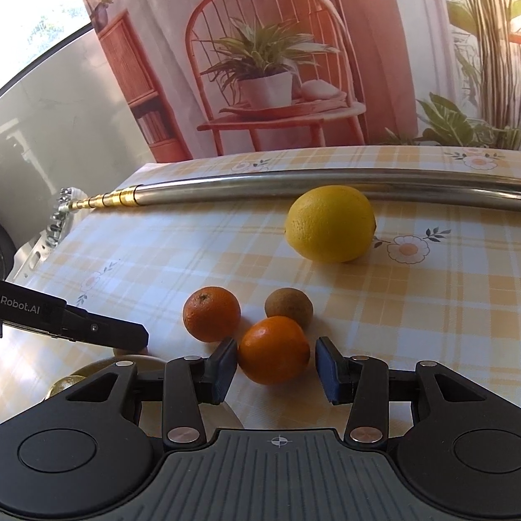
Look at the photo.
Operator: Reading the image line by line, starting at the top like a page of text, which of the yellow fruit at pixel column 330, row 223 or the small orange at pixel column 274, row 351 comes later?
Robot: The small orange
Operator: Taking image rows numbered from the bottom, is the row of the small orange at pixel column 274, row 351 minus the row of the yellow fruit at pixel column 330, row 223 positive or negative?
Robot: Negative
